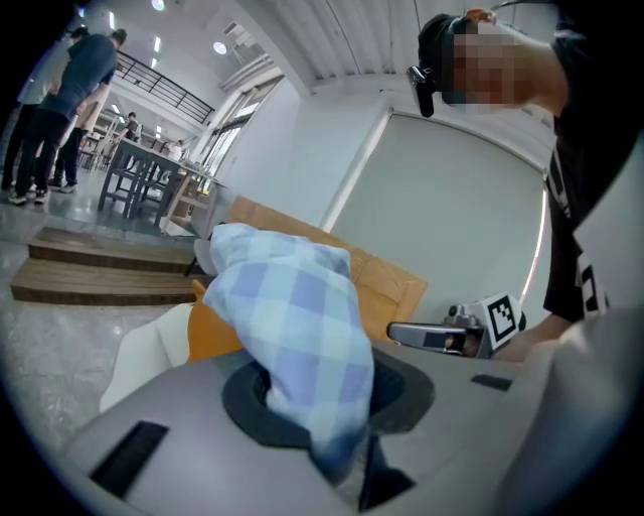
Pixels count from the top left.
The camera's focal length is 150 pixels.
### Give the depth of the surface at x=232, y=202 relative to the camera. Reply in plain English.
The depth of the surface at x=232, y=202 is 5.2 feet.

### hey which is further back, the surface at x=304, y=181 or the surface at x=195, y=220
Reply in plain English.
Between the surface at x=304, y=181 and the surface at x=195, y=220, the more distant from the lens is the surface at x=195, y=220.

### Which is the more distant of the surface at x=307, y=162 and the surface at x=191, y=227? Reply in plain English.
Comparing how far the surface at x=307, y=162 and the surface at x=191, y=227 are from the camera, the farther is the surface at x=191, y=227.

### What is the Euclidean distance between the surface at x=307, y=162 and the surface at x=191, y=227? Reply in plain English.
In the real scene, the surface at x=307, y=162 and the surface at x=191, y=227 are separated by 6.0 feet, point to point.

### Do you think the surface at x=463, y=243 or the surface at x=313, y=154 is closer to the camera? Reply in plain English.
Out of the surface at x=463, y=243 and the surface at x=313, y=154, closest to the camera is the surface at x=463, y=243.

